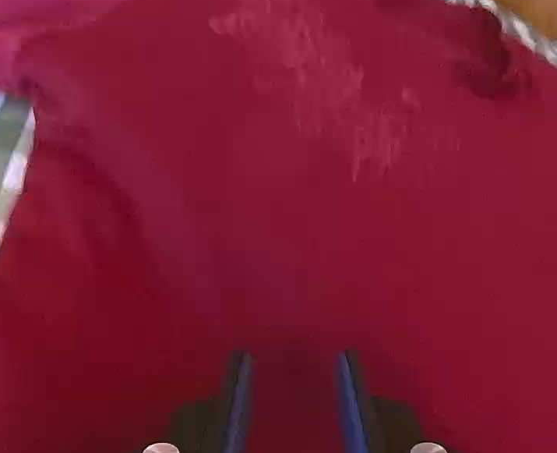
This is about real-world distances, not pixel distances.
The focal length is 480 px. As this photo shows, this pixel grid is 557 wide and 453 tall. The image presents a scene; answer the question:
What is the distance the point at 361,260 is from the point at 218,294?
5.8 centimetres

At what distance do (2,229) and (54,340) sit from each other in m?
0.046

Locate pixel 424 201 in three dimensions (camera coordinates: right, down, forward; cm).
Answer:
(6.6, -1.2, 20.8)

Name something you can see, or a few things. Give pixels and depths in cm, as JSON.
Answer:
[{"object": "magenta long-sleeved shirt", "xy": [297, 210], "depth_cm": 18.0}]

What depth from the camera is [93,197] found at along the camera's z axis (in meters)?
0.159

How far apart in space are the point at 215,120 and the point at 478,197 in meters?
0.133

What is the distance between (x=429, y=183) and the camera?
0.215 meters

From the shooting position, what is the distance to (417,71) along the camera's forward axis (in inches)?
10.21

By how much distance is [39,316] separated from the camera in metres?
0.133

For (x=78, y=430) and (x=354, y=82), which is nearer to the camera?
(x=78, y=430)

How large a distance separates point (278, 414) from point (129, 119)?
119 millimetres

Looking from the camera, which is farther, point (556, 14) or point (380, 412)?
point (556, 14)

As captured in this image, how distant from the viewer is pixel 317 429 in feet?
0.475

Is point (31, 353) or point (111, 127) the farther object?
point (111, 127)

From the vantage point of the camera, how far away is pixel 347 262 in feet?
0.586

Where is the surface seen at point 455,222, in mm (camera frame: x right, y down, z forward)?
(81, -2, 209)

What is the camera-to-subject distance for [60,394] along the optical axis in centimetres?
12.4

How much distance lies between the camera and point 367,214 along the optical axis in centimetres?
19.2
